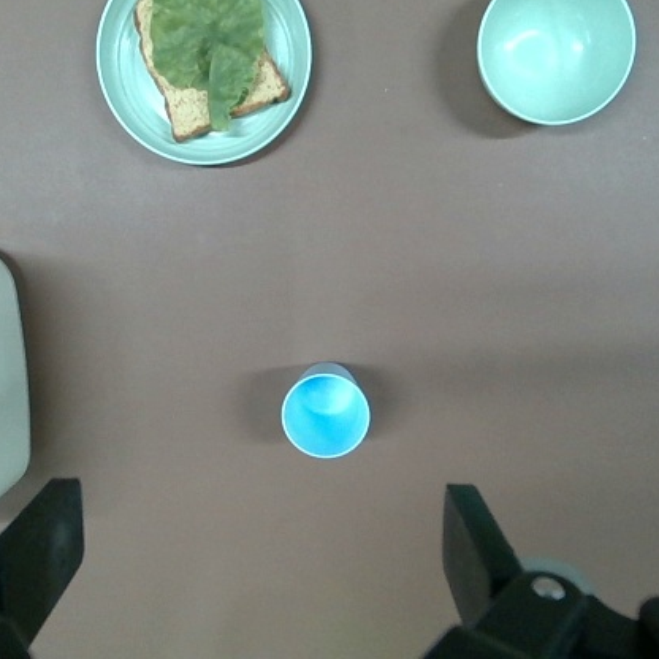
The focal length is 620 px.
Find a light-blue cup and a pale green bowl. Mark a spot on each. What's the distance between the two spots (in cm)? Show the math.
Light-blue cup: pixel (323, 414), depth: about 60.0 cm
Pale green bowl: pixel (556, 40), depth: about 56.0 cm
Offset in the image plane: about 41.0 cm
Depth offset = 60.0 - 56.0 = 4.0 cm
Distance = sqrt(offset in the image plane^2 + depth offset^2) = sqrt(41.0^2 + 4.0^2) = 41.2 cm
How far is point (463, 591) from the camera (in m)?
0.132
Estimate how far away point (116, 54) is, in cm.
57.0
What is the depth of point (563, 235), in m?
0.595
